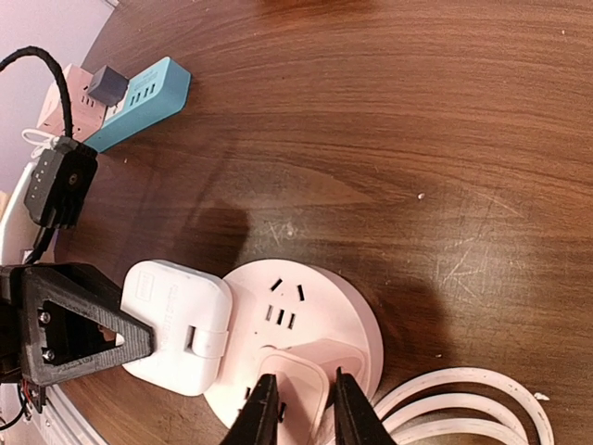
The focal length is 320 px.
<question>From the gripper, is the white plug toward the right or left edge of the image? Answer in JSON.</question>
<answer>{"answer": "left"}</answer>
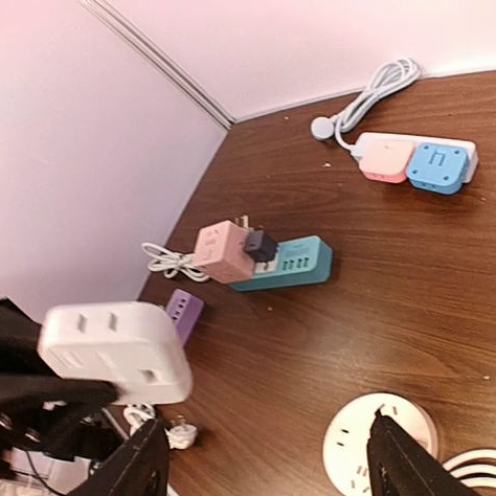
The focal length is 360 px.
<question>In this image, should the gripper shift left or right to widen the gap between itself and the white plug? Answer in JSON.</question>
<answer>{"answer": "right"}</answer>
